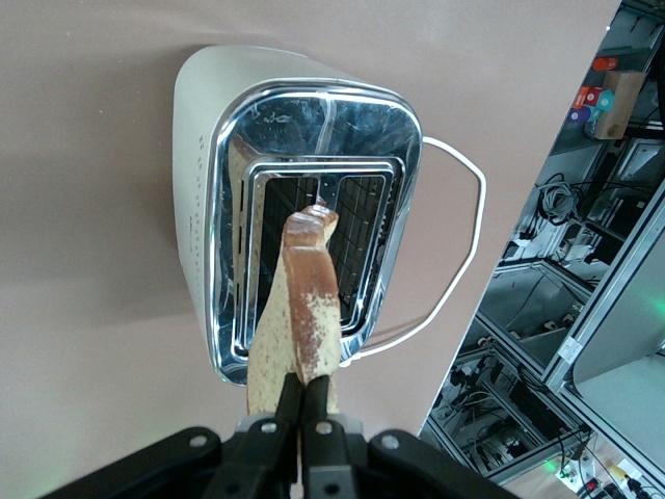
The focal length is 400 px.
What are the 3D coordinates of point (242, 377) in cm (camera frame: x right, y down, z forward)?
(-7.5, 10.3, 32.6)

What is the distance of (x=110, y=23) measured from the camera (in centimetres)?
31.5

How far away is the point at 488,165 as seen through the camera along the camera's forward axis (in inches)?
23.16

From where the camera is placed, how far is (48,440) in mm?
498

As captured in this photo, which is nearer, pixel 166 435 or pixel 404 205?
pixel 404 205

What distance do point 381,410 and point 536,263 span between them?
159.7 cm

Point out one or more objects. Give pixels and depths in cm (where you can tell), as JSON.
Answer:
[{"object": "bread", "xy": [296, 312], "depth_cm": 14.9}, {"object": "cream toaster", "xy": [194, 218]}]

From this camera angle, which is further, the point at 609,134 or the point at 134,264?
the point at 609,134

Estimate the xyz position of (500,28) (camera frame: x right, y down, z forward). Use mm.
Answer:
(197, -266, 476)

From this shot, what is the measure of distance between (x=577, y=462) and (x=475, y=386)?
712mm

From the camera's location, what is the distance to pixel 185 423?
59.2 cm

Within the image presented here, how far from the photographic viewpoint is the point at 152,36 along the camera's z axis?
0.331 m

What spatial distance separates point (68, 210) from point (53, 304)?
10.9 centimetres

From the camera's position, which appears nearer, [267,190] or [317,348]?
[317,348]

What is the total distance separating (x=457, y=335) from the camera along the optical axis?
0.807m

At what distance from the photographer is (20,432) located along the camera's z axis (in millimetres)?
473

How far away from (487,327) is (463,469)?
5.223ft

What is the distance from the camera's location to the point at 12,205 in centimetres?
35.0
